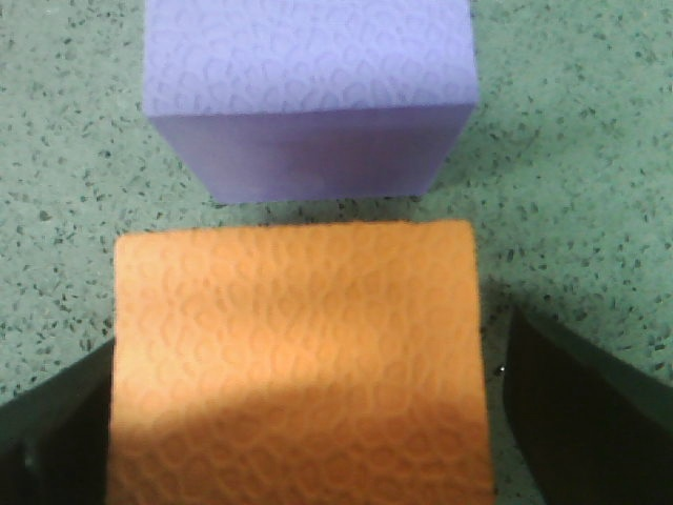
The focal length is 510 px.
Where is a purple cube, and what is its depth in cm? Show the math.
Pixel: (286, 99)
Opposite edges: (144, 101), (475, 101)
Size in pixels = 475 − 144 = 331 px
Real size ≈ 5.9 cm
Distance = focal length × real size ÷ size in pixels = 510 × 5.9 ÷ 331 = 9.1 cm
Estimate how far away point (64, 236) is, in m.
0.146
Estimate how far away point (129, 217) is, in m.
0.147
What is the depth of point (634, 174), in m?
0.149
